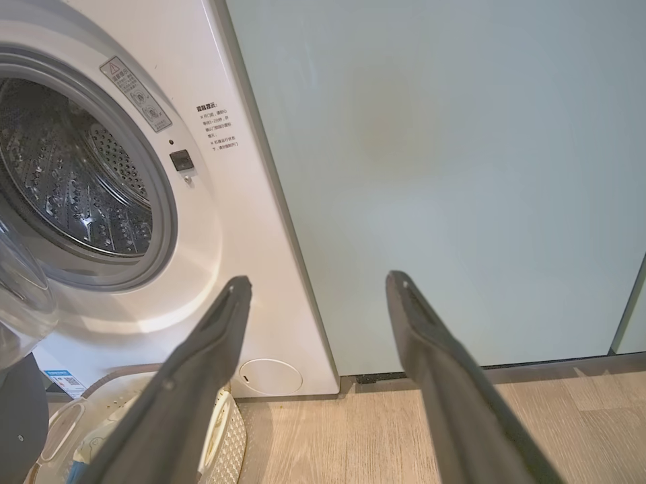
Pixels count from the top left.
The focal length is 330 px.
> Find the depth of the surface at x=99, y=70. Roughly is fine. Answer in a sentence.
I'd estimate 31 centimetres.
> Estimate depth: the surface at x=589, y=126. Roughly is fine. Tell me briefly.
Approximately 30 centimetres.
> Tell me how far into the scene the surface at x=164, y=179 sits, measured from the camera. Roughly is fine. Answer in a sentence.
It's roughly 38 centimetres from the lens.
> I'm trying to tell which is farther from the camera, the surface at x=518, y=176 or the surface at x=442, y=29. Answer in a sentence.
The surface at x=518, y=176 is more distant.
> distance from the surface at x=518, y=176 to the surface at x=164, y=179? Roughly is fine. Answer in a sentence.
My estimate is 39 centimetres.
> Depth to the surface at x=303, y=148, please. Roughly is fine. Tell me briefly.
Roughly 33 centimetres.
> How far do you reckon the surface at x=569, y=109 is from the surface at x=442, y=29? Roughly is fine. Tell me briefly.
Looks like 14 centimetres.
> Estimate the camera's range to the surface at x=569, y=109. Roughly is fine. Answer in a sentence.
I'd say 29 centimetres.
